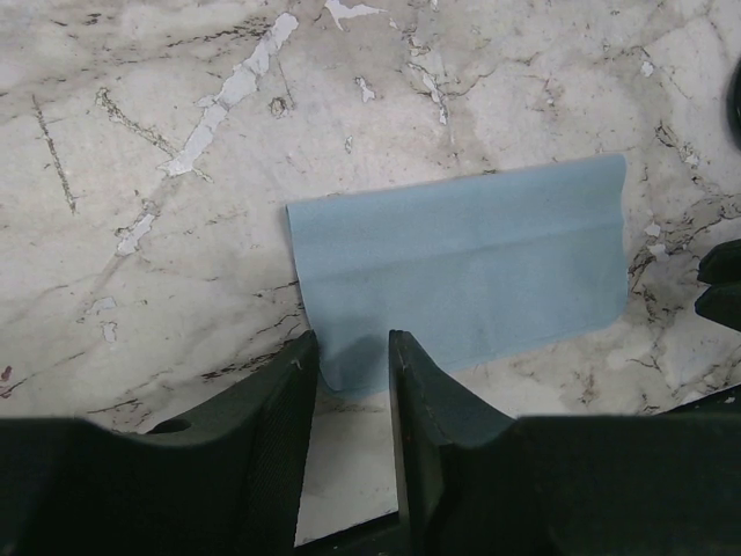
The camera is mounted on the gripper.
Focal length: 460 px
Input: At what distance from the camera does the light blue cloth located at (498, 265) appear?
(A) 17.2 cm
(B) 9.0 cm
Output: A
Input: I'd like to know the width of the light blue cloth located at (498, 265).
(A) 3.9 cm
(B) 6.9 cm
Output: B
